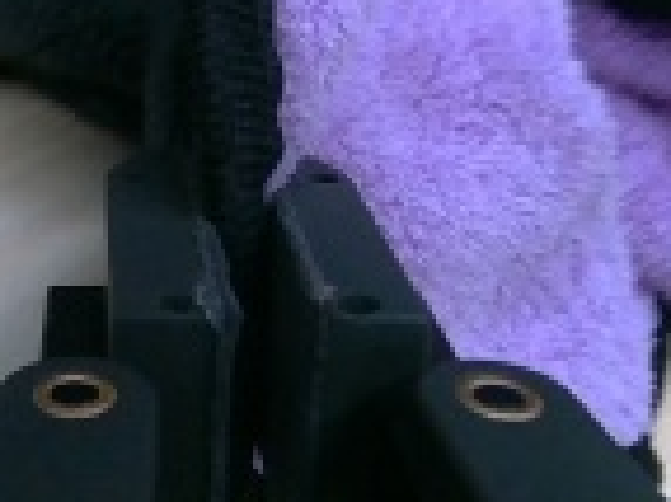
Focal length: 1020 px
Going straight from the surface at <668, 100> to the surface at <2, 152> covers 111 millimetres.
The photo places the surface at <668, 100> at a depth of 175 millimetres.
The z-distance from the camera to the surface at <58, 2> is 160 millimetres.
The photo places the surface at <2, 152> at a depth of 171 millimetres.
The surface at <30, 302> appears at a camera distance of 158 millimetres.
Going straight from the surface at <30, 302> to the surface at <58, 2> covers 49 millimetres.
